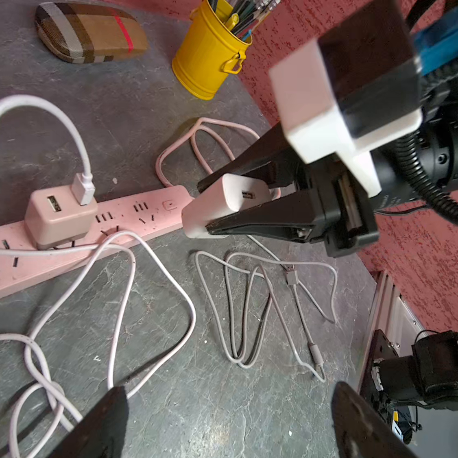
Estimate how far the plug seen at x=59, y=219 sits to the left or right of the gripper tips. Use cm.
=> left by 11.9 cm
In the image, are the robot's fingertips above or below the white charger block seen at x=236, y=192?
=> below
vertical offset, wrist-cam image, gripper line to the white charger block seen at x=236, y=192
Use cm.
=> up by 3.1 cm
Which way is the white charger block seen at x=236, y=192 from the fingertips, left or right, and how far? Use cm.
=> right by 0.5 cm
